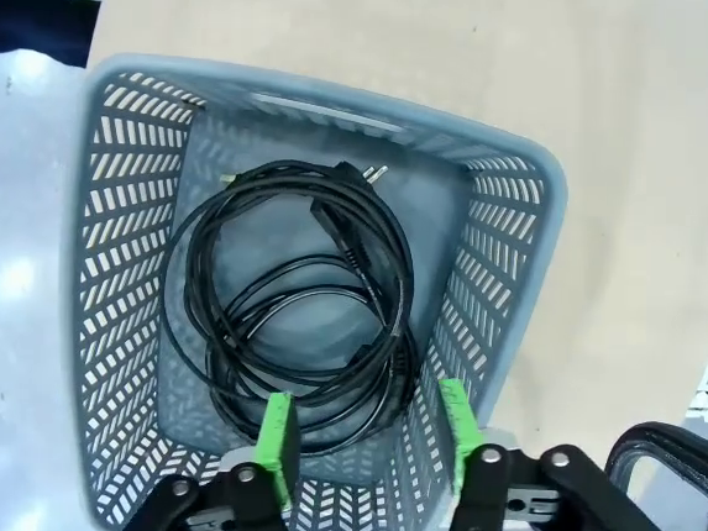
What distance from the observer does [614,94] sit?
280 mm

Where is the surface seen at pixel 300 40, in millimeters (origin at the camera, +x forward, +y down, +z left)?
(277, -154, 37)

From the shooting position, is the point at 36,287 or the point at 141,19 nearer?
the point at 141,19

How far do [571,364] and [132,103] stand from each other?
0.366m

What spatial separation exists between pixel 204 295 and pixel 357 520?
21.3 centimetres

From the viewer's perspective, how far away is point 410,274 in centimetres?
28.5

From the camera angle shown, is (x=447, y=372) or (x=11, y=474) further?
(x=11, y=474)

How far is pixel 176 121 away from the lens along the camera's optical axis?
10.26 inches

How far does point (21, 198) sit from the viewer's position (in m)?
1.129

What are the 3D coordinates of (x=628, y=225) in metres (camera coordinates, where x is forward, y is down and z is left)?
(0.306, -0.032, -0.216)

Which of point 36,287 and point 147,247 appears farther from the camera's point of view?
point 36,287

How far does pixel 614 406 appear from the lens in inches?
13.72

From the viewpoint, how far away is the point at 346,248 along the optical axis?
29.4 cm

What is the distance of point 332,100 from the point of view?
0.569 ft

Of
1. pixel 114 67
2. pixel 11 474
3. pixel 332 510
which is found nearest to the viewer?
pixel 114 67

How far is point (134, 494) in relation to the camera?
27.9 cm

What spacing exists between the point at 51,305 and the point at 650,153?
5.036ft

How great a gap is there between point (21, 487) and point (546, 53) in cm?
228.9

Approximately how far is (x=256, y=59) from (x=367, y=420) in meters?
0.275

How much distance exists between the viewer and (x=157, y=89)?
0.211 metres

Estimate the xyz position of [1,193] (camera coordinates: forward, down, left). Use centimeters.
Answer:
(112.5, -23.9, 115.6)

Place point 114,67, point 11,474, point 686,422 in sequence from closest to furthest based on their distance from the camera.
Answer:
1. point 114,67
2. point 686,422
3. point 11,474

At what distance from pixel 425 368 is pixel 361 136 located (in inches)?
6.66
